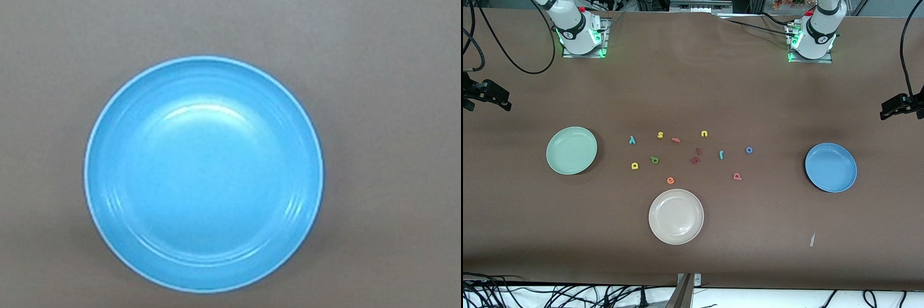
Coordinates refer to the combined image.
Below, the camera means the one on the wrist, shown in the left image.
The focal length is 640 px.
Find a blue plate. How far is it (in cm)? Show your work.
Position in the image: (204, 175)
Edge pixels: (83, 174), (323, 174)
Apparent size = 323 - 83 = 240 px
Actual size ≈ 19.9 cm
Distance = focal length · actual size / apparent size = 640 · 19.9 / 240 = 53.1 cm
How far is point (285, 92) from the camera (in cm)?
51.7
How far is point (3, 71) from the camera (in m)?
0.539
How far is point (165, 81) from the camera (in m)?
0.525
